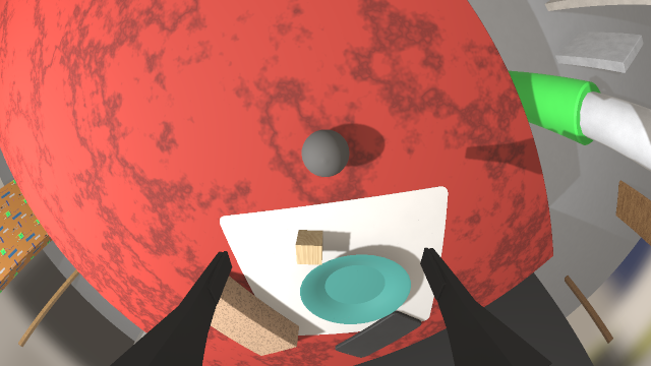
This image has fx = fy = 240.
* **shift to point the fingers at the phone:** 9.5cm to the right, then 31.8cm down
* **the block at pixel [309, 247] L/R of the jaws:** left
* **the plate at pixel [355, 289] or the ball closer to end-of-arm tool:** the ball
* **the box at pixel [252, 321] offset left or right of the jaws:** 10.4cm to the left
